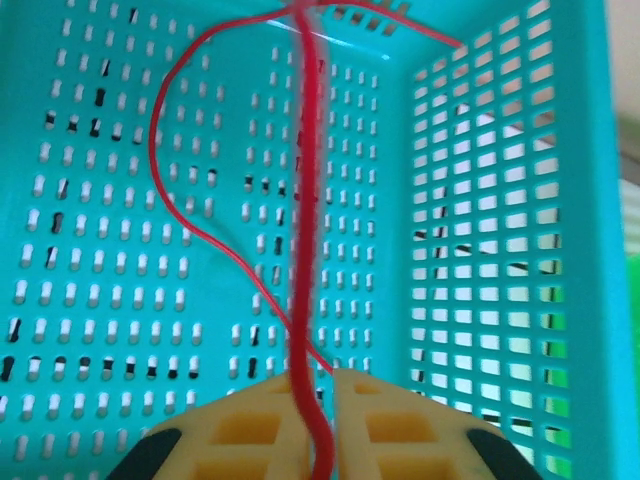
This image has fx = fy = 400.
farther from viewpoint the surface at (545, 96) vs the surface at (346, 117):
the surface at (346, 117)
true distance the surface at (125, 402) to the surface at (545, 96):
225 millimeters
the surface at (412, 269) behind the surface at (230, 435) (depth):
141 millimeters
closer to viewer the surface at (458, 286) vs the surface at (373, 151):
the surface at (458, 286)
